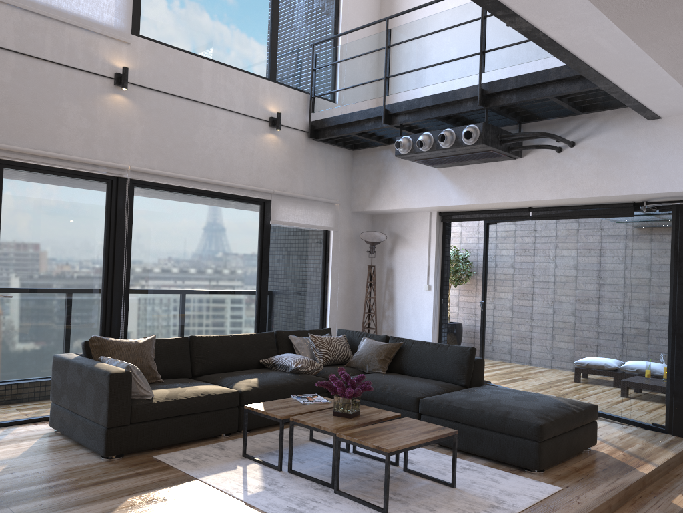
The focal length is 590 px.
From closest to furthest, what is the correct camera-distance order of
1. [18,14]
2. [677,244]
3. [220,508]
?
[220,508] → [18,14] → [677,244]

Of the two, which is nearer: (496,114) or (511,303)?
(496,114)

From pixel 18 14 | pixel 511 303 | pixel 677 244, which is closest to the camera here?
pixel 18 14

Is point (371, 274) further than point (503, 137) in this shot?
Yes

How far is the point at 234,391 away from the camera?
4.56m

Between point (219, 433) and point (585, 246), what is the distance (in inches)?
160

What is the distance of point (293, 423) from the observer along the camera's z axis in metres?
3.75

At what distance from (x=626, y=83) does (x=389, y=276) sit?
12.4 ft

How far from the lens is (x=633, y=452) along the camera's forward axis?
180 inches

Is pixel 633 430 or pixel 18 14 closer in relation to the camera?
pixel 18 14

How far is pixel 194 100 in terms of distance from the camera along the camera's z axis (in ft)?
18.5

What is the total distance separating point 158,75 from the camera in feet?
17.6

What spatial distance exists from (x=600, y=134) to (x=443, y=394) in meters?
2.65

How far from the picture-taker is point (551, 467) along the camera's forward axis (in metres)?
4.11

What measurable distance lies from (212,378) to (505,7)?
3593mm

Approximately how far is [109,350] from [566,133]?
14.2ft

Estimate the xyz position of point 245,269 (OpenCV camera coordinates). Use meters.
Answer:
(-1.01, 0.04, 6.21)

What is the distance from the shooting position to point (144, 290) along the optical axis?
5.40 m

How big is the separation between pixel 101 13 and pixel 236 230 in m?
2.29

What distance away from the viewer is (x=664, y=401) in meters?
5.27

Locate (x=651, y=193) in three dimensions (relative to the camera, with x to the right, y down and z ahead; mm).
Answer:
(2552, -594, 4871)

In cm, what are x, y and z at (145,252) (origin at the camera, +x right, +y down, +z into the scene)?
(-179, -12, 540)

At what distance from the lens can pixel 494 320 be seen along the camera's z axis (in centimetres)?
716
